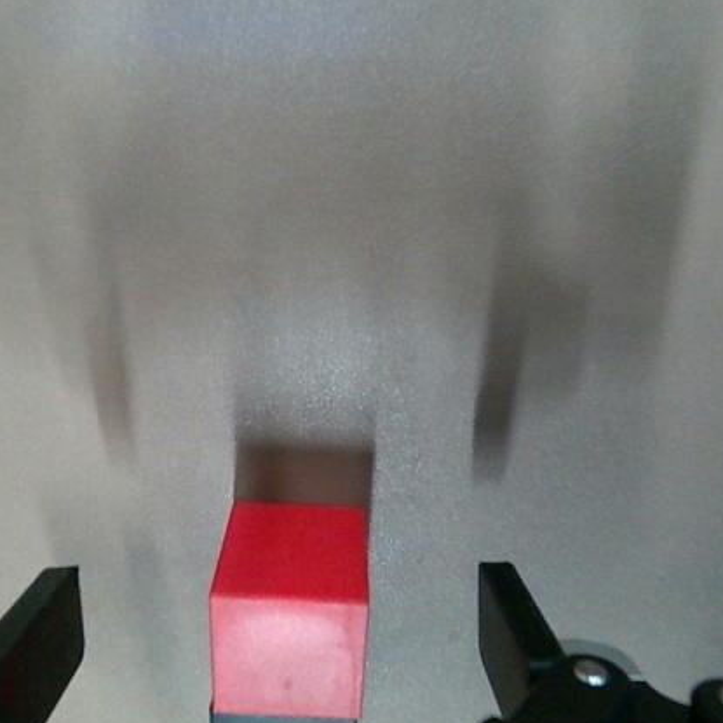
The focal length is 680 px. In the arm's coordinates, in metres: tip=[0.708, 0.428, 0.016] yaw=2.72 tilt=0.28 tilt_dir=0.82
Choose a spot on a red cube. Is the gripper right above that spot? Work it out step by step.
Red cube: at (288, 601)
Going straight down, the gripper lands at: (280, 576)
Error right in the picture ≈ 0.004 m
Error up in the picture ≈ 0.011 m (measured in the arm's xy plane; from this camera angle, the point appears below the landing spot)
Picture right, in the arm's axes = (cos(yaw), sin(yaw)) = (cos(2.72), sin(2.72)) = (-0.912, 0.409)
Picture up, in the arm's axes = (-sin(yaw), cos(yaw)) = (-0.409, -0.912)
Move = error right · picture right + error up · picture up = 0.004 · (-0.912, 0.409) + 0.011 · (-0.409, -0.912) = (-0.008, -0.008) m
New position = tip + move = (0.708, 0.428) + (-0.008, -0.008) = (0.700, 0.420) m
Distance to move = √((-0.008)² + (-0.008)²) = 0.011 m
Lined up (within 0.02 m)? 0.011 < 0.02, so yes
